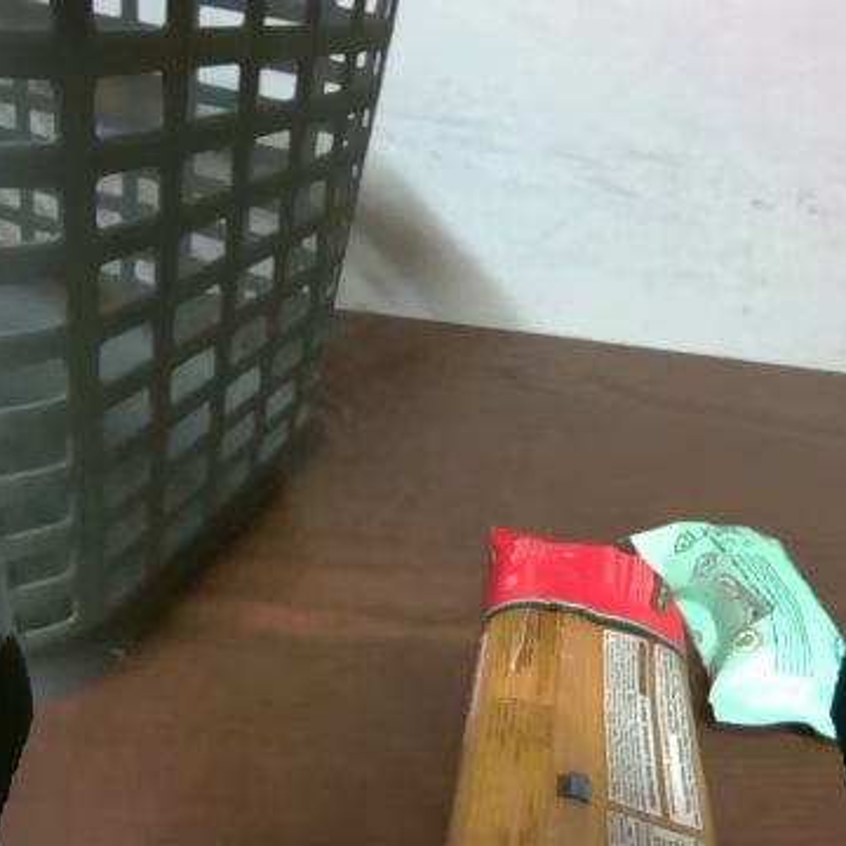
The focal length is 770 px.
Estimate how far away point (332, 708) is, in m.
0.295
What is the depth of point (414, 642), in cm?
33.0
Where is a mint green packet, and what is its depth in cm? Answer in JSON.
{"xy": [767, 638], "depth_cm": 30.7}
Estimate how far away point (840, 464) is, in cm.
51.8
